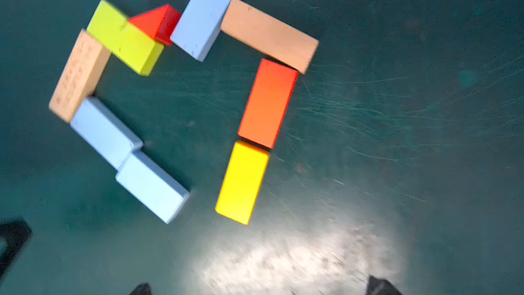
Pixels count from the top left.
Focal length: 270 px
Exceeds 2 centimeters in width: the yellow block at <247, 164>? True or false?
true
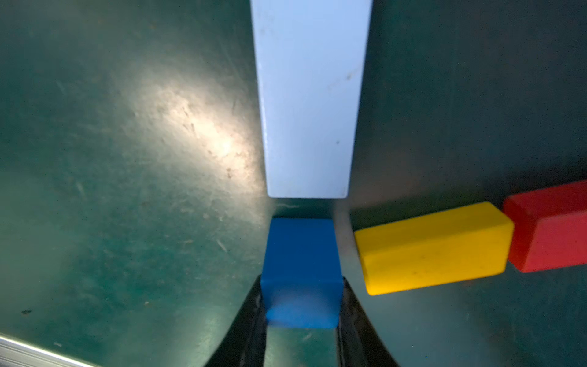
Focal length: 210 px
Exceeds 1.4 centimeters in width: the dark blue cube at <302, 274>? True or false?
true
